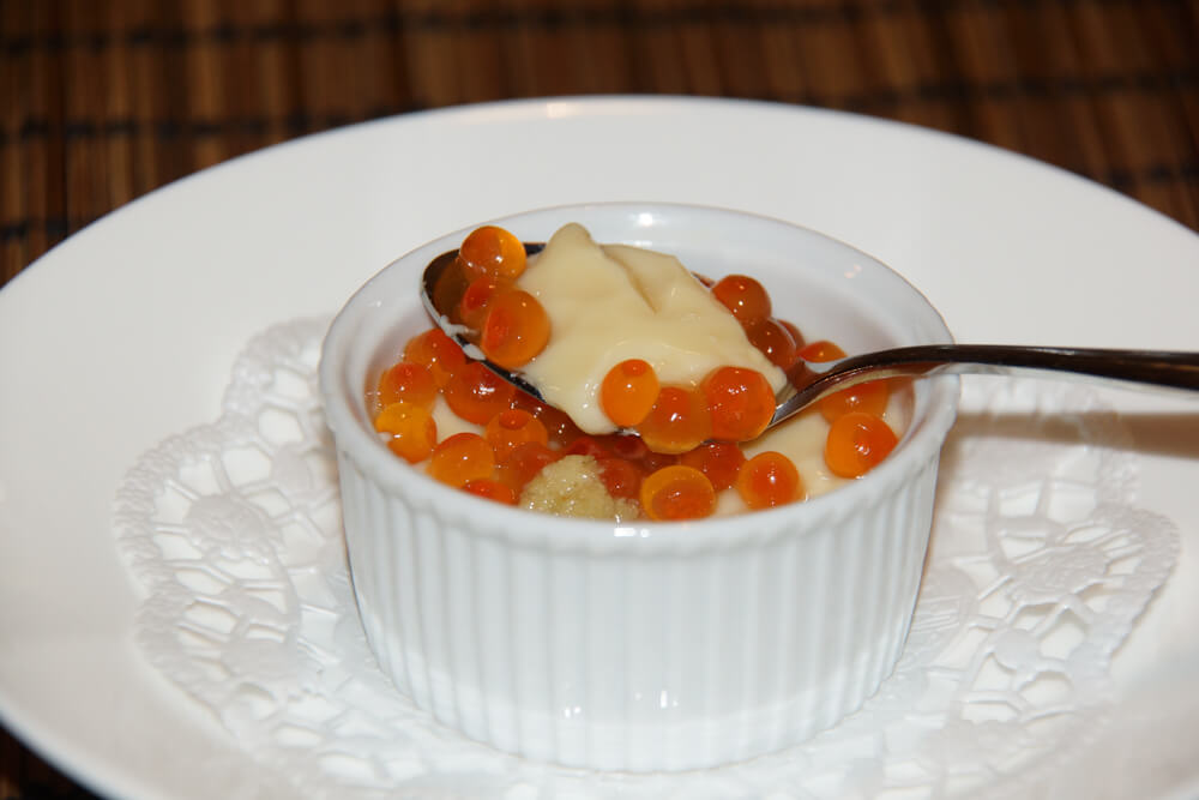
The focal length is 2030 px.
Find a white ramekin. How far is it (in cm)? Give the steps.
Location: (642, 587)
Endpoints: (359, 606), (934, 476)
Apparent size = √((934 - 359)² + (606 - 476)²) = 590 px
Physical size ≈ 8.2 cm
Depth = focal length × physical size / apparent size = 2030 × 8.2 / 590 = 28.2 cm
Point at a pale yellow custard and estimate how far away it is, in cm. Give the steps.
Location: (625, 324)
Endpoints: (519, 286), (785, 377)
Apparent size = √((785 - 519)² + (377 - 286)²) = 281 px
Physical size ≈ 4.2 cm
Depth = focal length × physical size / apparent size = 2030 × 4.2 / 281 = 30.3 cm
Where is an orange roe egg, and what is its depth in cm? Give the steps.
Location: (513, 329)
Endpoints: (505, 368), (522, 290)
Apparent size = √((522 - 505)² + (368 - 290)²) = 80 px
Physical size ≈ 1.2 cm
Depth = focal length × physical size / apparent size = 2030 × 1.2 / 80 = 30.4 cm
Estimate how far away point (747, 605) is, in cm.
27.5
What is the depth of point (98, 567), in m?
0.303
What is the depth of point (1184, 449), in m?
0.331
